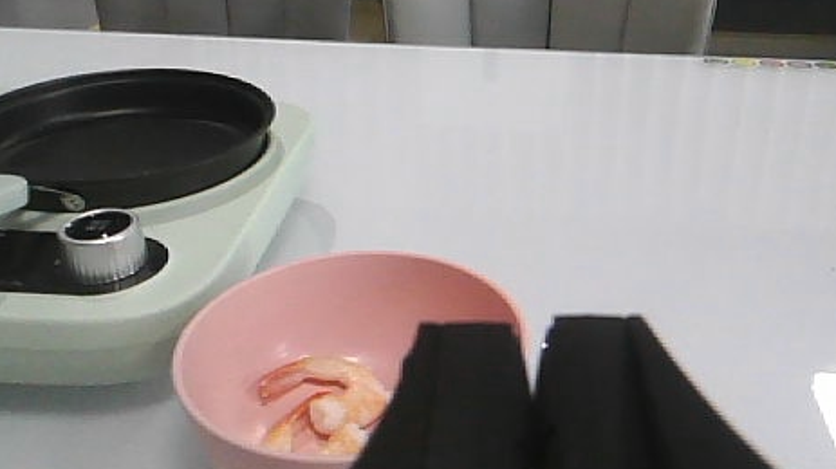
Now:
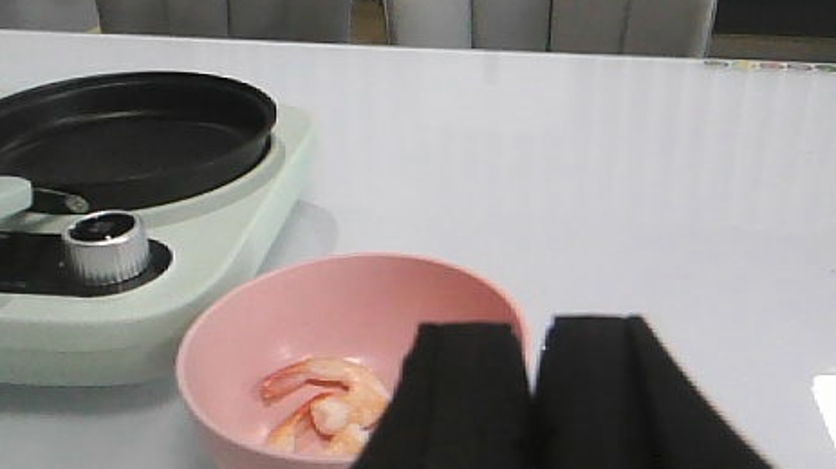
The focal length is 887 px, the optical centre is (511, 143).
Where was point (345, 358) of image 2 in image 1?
[343, 357]
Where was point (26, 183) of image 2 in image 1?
[21, 180]
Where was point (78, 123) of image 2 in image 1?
[75, 121]
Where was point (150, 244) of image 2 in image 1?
[147, 242]
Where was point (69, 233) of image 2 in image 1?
[65, 231]
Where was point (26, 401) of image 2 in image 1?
[22, 400]
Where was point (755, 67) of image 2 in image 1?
[755, 65]
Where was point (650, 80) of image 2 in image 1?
[650, 78]
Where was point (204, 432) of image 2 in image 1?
[201, 431]
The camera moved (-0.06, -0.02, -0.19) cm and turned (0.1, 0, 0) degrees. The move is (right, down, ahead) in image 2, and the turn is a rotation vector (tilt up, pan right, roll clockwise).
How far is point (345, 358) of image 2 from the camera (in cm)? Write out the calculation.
Match in image 1: (343, 357)
Lens distortion: small
Without the rotation = (343, 357) rotated by (-0.1, 0, 0) degrees = (343, 359)
Disparity in x = 343 - 345 = -2 px, too small to triangulate
Depth ≈ 39.7 cm
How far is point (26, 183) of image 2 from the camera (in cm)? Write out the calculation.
Match in image 1: (21, 180)
Lens distortion: small
Without the rotation = (21, 180) rotated by (-0.1, 0, 0) degrees = (21, 182)
Disparity in x = 21 - 26 = -5 px, too small to triangulate
Depth ≈ 38.7 cm
